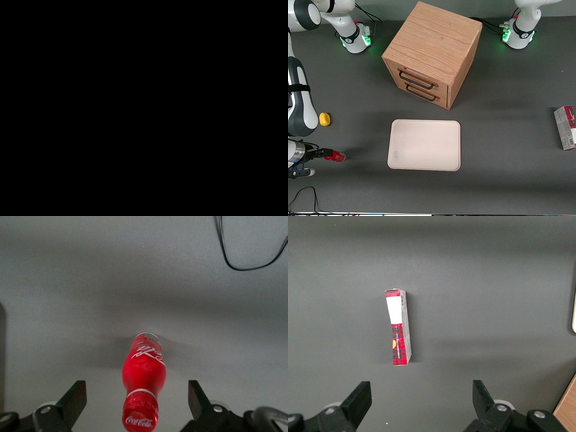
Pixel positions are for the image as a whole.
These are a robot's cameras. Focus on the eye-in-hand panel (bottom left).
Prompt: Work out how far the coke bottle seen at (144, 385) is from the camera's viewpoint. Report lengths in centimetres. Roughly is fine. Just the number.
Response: 15

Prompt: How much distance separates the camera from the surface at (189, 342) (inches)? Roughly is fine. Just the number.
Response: 12

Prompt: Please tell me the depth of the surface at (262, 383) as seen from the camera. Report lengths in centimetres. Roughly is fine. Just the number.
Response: 32

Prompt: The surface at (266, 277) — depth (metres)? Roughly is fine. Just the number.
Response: 0.29

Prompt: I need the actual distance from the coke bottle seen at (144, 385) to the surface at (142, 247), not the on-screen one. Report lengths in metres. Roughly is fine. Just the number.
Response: 0.22

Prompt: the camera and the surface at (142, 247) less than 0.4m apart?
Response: Yep.

